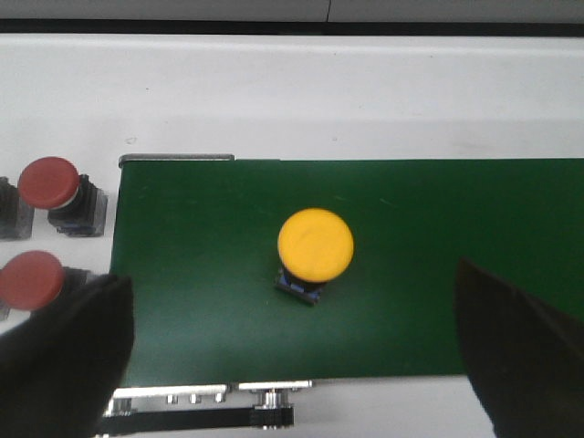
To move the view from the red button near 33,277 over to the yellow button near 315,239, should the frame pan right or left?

right

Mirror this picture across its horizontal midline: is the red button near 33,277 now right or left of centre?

left

